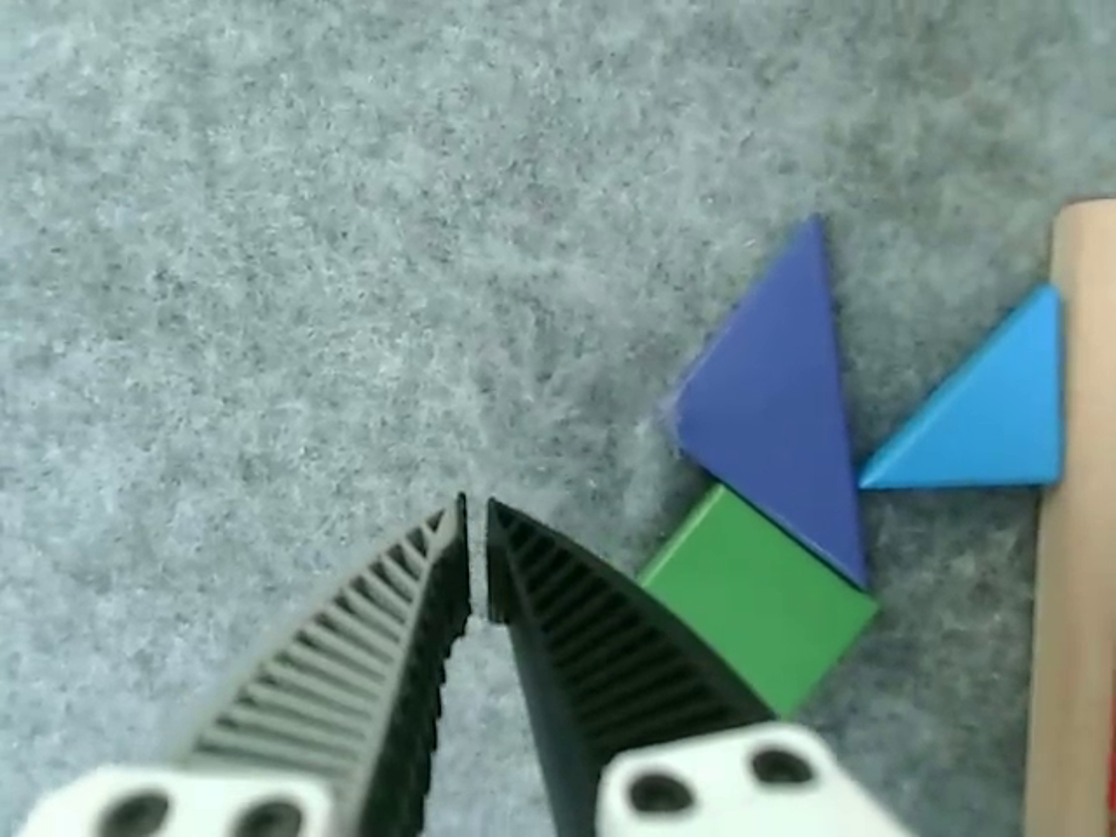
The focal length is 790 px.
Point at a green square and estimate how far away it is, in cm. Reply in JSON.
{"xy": [759, 595], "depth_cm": 13.8}
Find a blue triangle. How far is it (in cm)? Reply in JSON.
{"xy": [986, 421], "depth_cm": 13.6}
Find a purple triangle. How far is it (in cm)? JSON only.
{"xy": [776, 410], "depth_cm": 13.8}
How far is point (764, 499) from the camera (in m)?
0.138
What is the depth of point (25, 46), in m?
0.159
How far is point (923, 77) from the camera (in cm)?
14.5
